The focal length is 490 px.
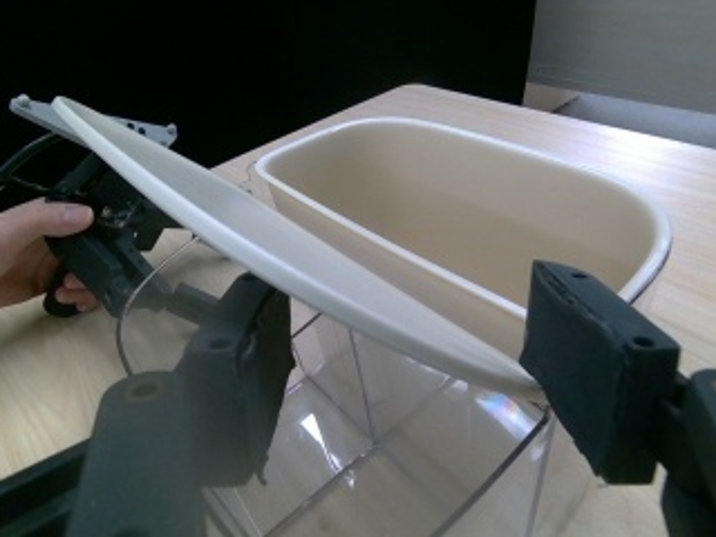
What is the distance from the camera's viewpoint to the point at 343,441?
25.7 centimetres

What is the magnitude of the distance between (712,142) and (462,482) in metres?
1.601

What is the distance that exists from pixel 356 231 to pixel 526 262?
3.30 inches

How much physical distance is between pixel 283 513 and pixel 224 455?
0.179 metres

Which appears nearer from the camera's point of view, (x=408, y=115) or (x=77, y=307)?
(x=77, y=307)

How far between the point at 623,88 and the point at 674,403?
6.334ft

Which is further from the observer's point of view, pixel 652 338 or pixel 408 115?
pixel 408 115

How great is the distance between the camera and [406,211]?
0.820ft

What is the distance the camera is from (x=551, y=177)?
0.181 meters

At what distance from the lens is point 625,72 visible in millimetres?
1633

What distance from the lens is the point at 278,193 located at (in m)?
0.201

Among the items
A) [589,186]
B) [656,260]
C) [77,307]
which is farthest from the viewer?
[77,307]

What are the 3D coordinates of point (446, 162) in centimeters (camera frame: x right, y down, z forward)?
(4.0, -4.8, 22.0)

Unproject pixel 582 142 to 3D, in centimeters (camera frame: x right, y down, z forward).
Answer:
(22.6, -12.7, 48.2)

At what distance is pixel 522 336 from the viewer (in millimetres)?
108

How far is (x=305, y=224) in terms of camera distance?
7.68 inches

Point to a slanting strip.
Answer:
(262, 240)

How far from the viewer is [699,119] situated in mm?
1503
